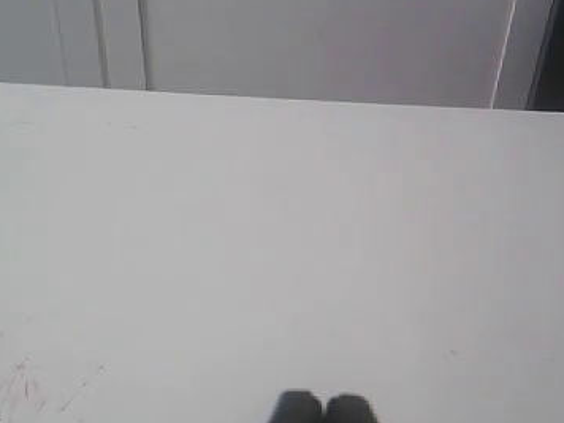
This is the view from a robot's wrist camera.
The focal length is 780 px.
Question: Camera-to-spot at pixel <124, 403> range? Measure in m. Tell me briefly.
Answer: Approximately 0.448 m.

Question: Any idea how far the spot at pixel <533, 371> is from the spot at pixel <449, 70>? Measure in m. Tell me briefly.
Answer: About 0.618 m.

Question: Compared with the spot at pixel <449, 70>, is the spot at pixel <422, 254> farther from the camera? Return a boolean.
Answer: False

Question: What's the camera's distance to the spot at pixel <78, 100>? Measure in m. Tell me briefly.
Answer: It's 0.738 m away.

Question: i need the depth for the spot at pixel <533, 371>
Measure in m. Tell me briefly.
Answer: It's 0.467 m away.

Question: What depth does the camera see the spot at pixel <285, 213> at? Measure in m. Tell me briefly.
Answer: Looks like 0.599 m.

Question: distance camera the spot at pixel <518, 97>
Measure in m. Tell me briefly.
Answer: Estimated at 1.026 m.

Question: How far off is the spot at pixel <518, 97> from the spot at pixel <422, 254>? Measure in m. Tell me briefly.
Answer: I get 0.544 m.

